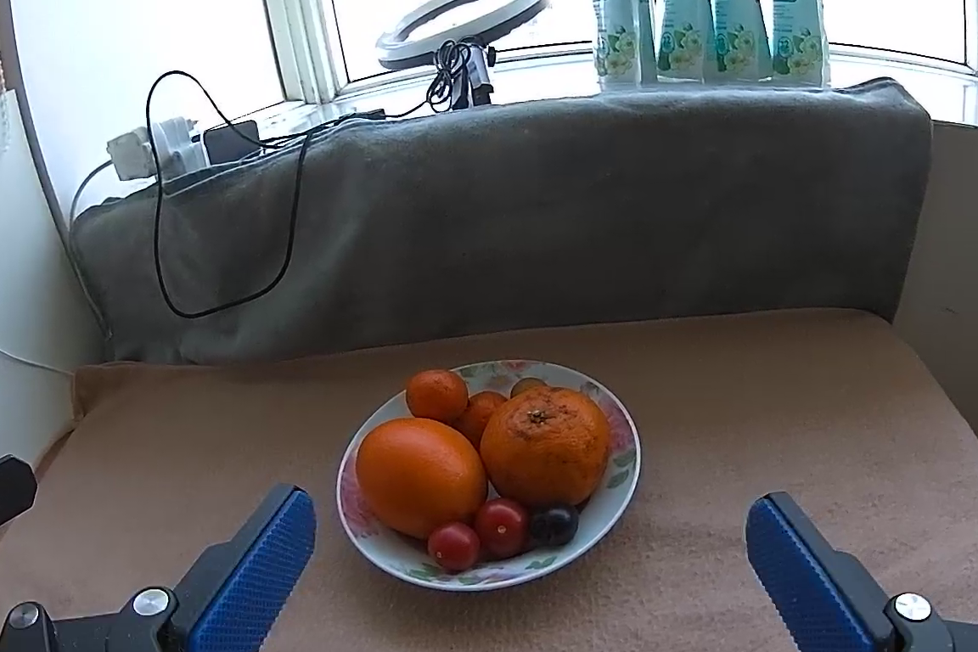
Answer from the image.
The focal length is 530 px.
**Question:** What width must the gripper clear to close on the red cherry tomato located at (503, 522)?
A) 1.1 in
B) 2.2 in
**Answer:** A

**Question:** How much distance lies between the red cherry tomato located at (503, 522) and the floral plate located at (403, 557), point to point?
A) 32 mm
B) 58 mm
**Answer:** B

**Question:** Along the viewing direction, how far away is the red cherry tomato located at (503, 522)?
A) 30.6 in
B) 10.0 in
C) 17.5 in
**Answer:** B

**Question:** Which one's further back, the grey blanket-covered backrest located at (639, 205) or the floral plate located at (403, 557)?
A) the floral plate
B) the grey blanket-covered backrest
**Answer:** B

